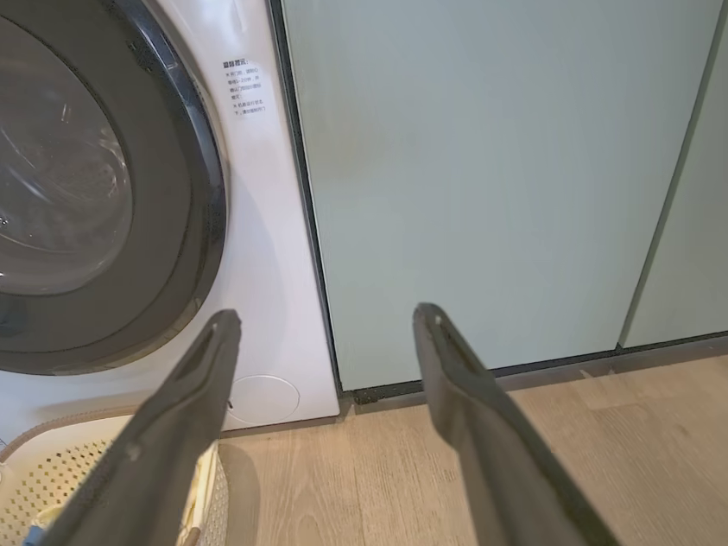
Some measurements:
### If I'm looking through this camera, how far away is the point at (205, 486)? (in meters)
0.429

### Ranking the point at (454, 213) and the point at (625, 355) by distance from the camera, which comes out farther?
point at (625, 355)

### Give me the depth of the point at (39, 401). (in meters)
0.558

